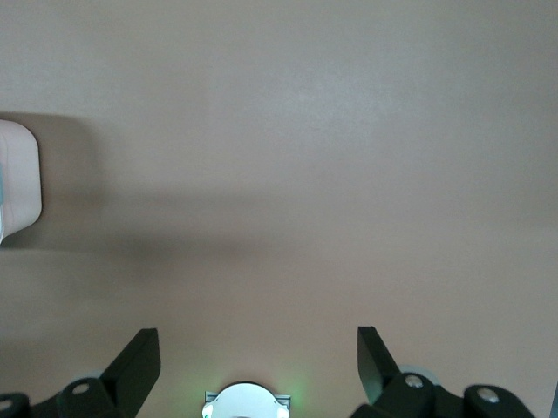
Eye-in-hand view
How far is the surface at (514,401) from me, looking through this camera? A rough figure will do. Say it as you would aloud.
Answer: nine centimetres
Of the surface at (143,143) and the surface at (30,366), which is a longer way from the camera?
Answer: the surface at (30,366)
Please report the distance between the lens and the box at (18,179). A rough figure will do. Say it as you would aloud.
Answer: fifty-five centimetres
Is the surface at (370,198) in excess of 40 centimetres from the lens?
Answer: yes
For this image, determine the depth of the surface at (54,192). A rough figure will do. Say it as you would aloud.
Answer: sixty-four centimetres
